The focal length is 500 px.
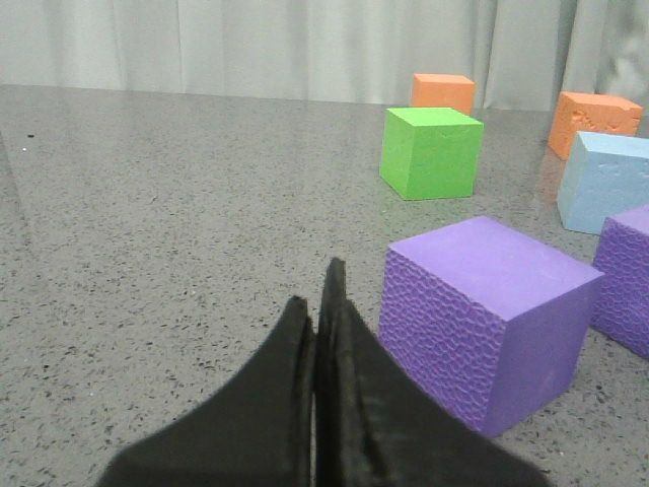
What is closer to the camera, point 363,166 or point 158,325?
point 158,325

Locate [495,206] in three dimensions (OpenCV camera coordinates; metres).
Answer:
(0.137, -0.012, 0.402)

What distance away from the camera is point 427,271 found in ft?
0.617

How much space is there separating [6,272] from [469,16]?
638mm

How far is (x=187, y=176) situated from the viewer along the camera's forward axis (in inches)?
17.10

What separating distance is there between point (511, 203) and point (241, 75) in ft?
1.526

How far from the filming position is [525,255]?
0.203m

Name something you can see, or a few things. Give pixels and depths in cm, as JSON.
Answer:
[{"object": "purple cube", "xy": [488, 319], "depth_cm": 16.8}, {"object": "blue block", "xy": [608, 184], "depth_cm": 34.7}]

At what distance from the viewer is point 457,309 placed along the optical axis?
179mm

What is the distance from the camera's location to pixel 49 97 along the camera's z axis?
677 millimetres

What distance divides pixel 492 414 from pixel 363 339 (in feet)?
0.364

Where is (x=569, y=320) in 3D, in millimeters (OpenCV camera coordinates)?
(93, 38, 192)

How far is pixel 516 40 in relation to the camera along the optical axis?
69.4cm

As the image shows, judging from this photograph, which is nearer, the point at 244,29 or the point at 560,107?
the point at 560,107

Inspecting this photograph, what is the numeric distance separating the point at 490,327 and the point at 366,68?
0.611 meters

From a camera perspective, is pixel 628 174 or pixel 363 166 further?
pixel 363 166

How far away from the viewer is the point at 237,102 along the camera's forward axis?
703 mm

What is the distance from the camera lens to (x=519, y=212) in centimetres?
39.4
